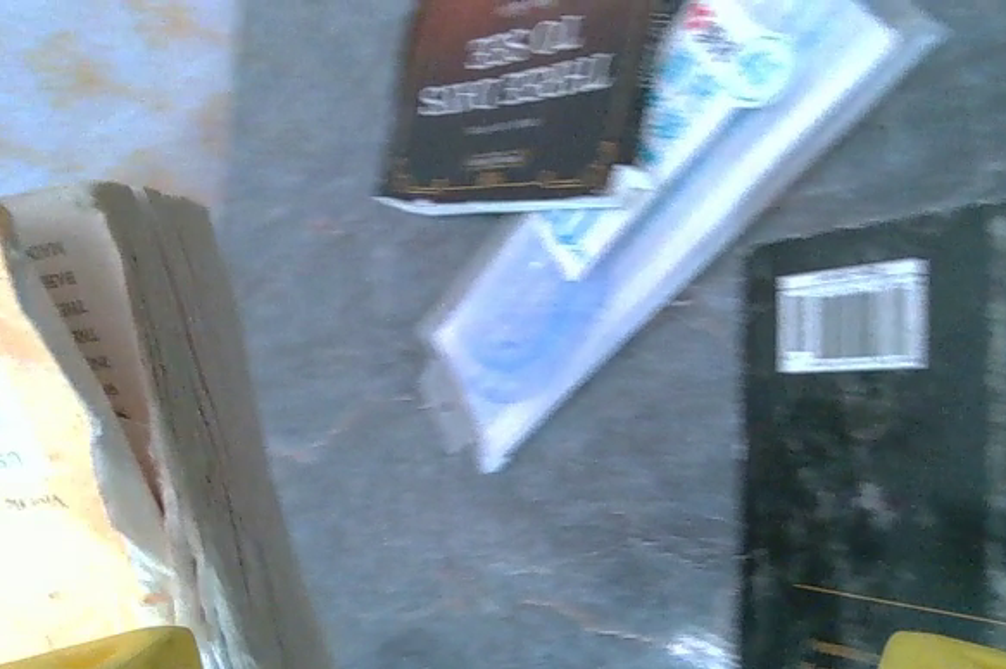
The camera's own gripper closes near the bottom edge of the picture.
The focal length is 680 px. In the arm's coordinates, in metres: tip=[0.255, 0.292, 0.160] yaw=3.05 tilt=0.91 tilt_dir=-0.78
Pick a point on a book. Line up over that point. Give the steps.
Book: at (130, 516)
Going straight down, the gripper lands at: (868, 559)
Offset right in the picture ≈ -0.043 m
Offset up in the picture ≈ 0.020 m
Picture right, in the arm's axes = (cos(yaw), sin(yaw)) = (cos(3.05), sin(3.05)) = (-0.996, 0.091)
Picture up, in the arm's axes = (-sin(yaw), cos(yaw)) = (-0.091, -0.996)
Move = offset right · picture right + offset up · picture up = -0.043 · (-0.996, 0.091) + 0.020 · (-0.091, -0.996) = (0.041, -0.024) m
New position = tip + move = (0.255, 0.292) + (0.041, -0.024) = (0.296, 0.268) m
Length of the move = √(0.041² + (-0.024)²) = 0.048 m
Lined up to begin with (within 0.02 m)? 0.048 ≥ 0.02, so no
